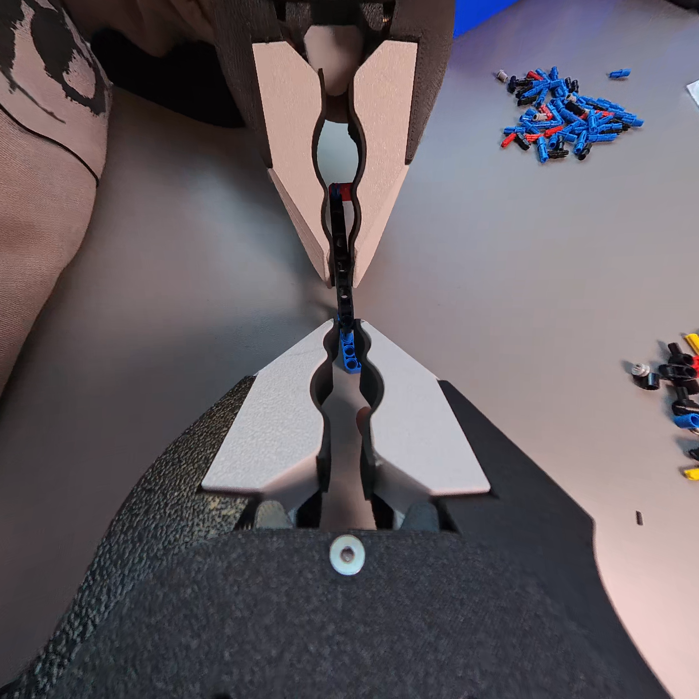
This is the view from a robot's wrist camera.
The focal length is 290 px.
Q: In this image, which is closer: the surface at (432, 133) or the surface at (621, 347)?
A: the surface at (621, 347)
Q: In this image, which is closer: the surface at (452, 185) or the surface at (115, 272)?
A: the surface at (115, 272)
Q: In this image, which is closer: the surface at (440, 18) or the surface at (485, 294)?
A: the surface at (440, 18)
Q: How long would a straight line from the surface at (452, 185) to the surface at (115, 272) be? Answer in cm.
A: ~24.5 centimeters
Q: what is distance of the surface at (364, 316) to the camera
Answer in cm.
A: ~18.4 centimeters
Q: Roughly how far is the surface at (485, 294) from the surface at (440, 18) in the actual scene? Answer in cm.
A: ~13.1 centimeters
